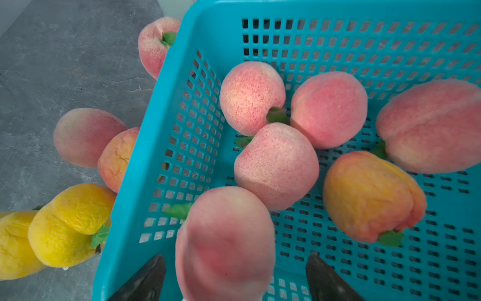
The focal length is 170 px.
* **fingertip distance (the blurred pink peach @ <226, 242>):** 9 mm
